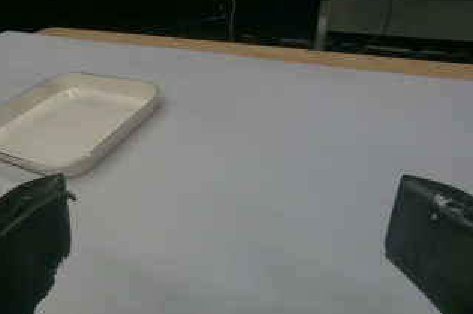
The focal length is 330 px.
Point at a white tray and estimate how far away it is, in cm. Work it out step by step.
Location: (56, 127)
Edge pixels: (3, 160), (143, 82)
Span in pixels = √((143 − 3)² + (160 − 82)²) = 160 px
Actual span ≈ 15.6 cm
Distance from the camera = focal length × actual span / span in pixels = 330 × 15.6 / 160 = 32.2 cm
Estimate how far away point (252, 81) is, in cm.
36.5
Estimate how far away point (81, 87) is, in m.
0.384
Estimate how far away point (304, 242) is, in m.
0.193
